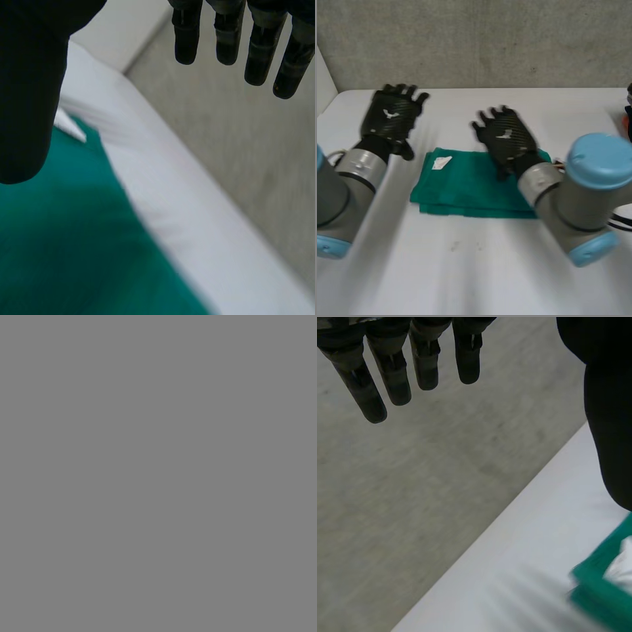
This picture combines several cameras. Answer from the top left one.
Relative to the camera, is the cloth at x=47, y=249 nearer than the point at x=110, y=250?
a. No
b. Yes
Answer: b.
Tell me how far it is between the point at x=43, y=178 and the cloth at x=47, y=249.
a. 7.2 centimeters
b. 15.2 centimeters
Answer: a.
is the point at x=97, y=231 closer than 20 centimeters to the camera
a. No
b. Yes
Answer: a.
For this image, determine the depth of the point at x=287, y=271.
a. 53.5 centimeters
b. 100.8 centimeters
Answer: a.
